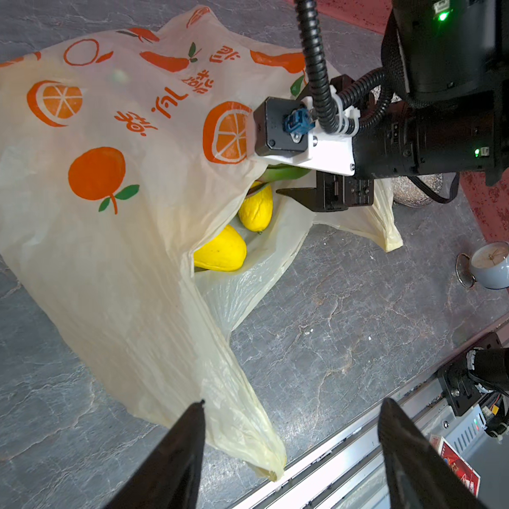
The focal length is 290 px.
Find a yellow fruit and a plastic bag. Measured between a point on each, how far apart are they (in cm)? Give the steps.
Yellow fruit: pixel (223, 253), depth ≈ 30.8 cm
Plastic bag: pixel (90, 144), depth ≈ 19.7 cm
Gap in the image plane ≈ 9.7 cm
Depth gap = 30.8 - 19.7 = 11.1 cm
Distance = √(gap in the image plane² + depth gap²) = √(9.7² + 11.1²) = 14.7 cm
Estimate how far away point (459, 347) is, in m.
0.52
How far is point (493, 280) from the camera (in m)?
0.54
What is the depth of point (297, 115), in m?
0.18
